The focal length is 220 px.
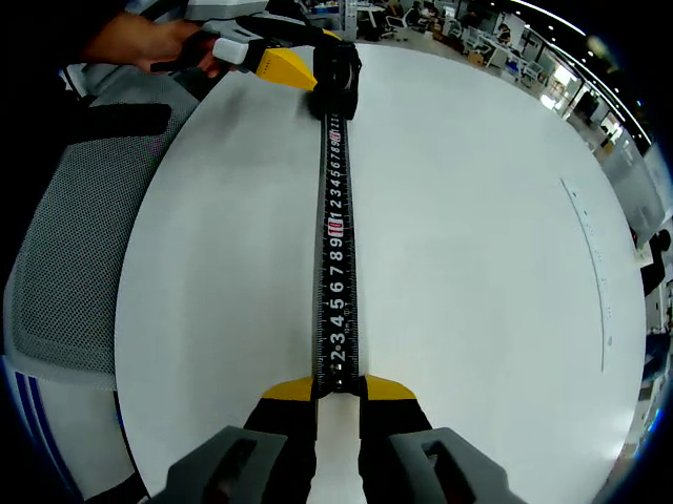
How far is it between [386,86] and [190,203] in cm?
27.8

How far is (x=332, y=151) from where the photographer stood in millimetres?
170

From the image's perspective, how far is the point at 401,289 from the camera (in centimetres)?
14.3

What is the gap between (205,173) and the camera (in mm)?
178

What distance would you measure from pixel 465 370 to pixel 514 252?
11.1 centimetres

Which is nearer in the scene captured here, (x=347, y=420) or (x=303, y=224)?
(x=347, y=420)

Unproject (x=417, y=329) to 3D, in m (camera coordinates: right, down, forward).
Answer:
(0.051, 0.040, 0.135)

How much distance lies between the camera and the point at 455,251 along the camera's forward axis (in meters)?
0.151

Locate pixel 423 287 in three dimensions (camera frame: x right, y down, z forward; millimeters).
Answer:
(57, 13, 144)

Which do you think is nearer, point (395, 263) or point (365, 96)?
point (395, 263)

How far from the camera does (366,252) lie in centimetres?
15.1

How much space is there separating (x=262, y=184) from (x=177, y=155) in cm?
15.0

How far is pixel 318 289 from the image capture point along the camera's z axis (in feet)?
0.410

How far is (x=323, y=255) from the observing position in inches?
5.08

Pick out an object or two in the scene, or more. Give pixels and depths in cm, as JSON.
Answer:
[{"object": "black blade", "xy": [337, 240], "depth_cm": 13.5}, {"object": "case", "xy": [337, 76], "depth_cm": 15.2}]

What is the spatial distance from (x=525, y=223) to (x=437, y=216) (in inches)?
4.19

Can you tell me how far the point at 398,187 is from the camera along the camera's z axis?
0.550ft
